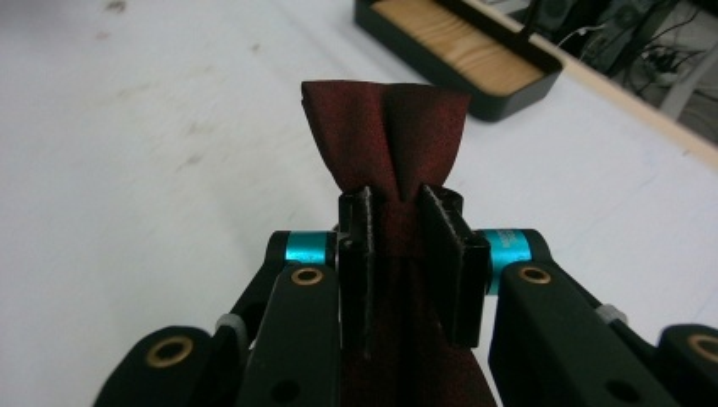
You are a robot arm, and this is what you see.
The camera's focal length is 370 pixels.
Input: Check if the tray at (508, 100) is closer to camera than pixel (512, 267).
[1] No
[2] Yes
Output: [1] No
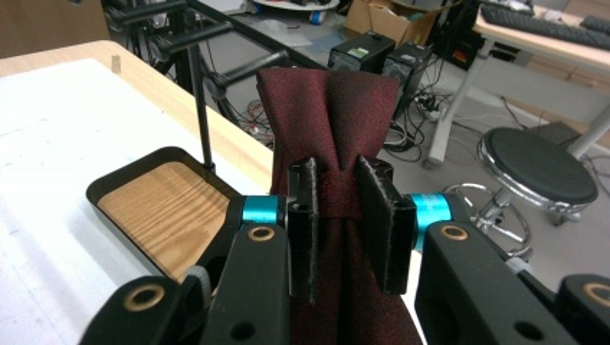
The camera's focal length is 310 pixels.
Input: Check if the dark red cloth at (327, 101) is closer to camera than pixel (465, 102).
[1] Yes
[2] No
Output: [1] Yes
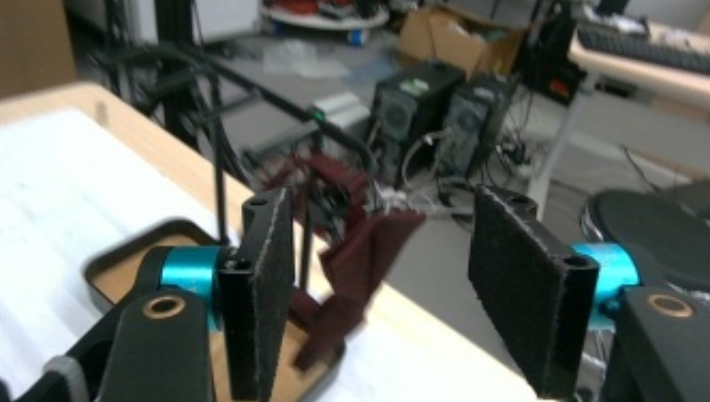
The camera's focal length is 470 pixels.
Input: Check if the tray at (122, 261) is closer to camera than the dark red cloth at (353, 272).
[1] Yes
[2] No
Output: [2] No
